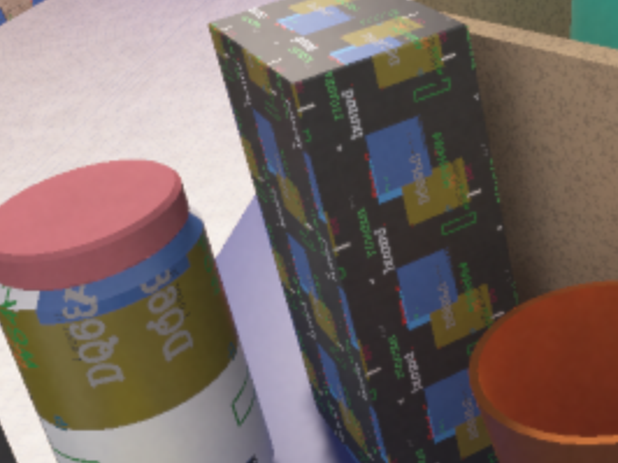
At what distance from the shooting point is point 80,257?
0.414 meters

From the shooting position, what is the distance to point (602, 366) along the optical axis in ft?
1.304

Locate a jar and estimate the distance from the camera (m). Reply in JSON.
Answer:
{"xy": [128, 350], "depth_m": 0.430}

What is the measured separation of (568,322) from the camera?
39.2cm

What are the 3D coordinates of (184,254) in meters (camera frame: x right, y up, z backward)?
(-0.045, -0.008, -0.435)

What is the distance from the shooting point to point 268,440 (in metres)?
0.496

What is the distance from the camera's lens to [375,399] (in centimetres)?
42.4

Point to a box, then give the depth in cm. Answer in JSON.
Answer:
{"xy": [377, 222], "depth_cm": 39.8}

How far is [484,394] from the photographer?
35.1 cm

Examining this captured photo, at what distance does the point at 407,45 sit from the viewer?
1.238 feet

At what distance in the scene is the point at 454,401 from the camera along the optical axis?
1.438ft
